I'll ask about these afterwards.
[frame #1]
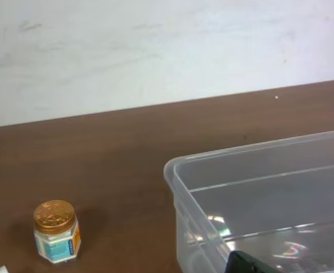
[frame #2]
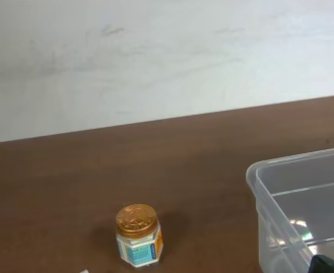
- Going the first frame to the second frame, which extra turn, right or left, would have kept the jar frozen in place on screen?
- Right.
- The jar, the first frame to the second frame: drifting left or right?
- Right.
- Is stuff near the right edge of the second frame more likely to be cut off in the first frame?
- No.
